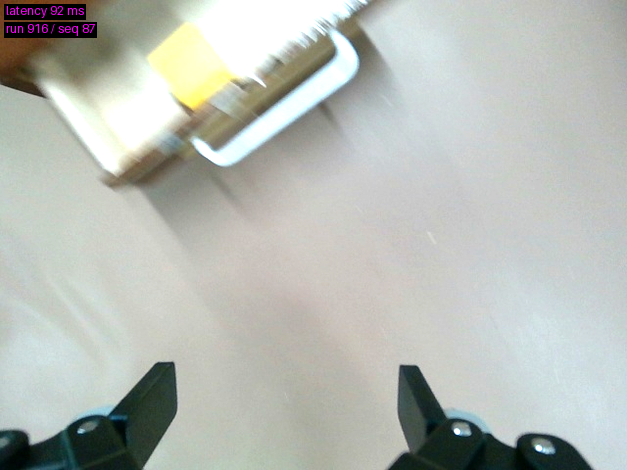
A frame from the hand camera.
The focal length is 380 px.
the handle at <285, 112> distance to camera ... 0.344 m.
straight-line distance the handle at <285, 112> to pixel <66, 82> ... 0.209 m.
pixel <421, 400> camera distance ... 0.119 m.
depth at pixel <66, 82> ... 0.352 m.
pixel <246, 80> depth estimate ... 0.320 m.
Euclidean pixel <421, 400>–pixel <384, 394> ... 0.464 m.
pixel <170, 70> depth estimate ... 0.326 m.
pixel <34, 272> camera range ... 0.549 m.
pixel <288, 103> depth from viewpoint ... 0.340 m.
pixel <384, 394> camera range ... 0.544 m.
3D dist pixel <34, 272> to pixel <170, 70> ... 0.412 m.
